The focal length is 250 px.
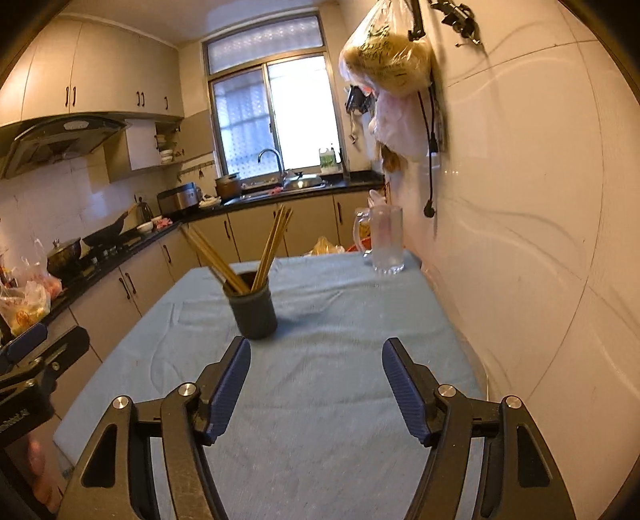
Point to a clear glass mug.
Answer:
(383, 240)

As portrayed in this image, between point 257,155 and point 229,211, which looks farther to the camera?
point 257,155

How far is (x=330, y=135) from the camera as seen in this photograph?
5.955 ft

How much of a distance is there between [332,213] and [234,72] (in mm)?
1663

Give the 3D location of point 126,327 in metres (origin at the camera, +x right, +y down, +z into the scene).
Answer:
(-0.961, 0.264, 0.957)

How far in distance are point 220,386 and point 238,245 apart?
167.3 cm

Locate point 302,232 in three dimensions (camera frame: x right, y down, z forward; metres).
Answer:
(-0.082, -0.283, 1.574)

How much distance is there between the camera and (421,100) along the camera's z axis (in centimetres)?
51.0

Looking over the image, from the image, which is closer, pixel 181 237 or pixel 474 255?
pixel 474 255

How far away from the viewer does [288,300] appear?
0.51 meters

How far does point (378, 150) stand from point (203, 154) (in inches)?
63.79

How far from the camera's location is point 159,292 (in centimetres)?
125.8

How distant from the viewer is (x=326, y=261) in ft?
2.13

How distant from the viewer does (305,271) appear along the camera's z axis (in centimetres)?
61.3

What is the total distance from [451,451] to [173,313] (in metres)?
0.60

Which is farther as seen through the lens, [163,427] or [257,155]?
[257,155]

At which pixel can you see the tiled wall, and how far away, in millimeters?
[520, 240], 290 millimeters

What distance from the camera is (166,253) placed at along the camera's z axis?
1.35m

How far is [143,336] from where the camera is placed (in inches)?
17.33
